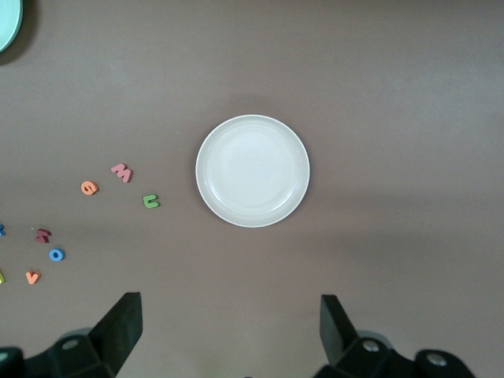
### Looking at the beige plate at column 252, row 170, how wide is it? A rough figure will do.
201 millimetres

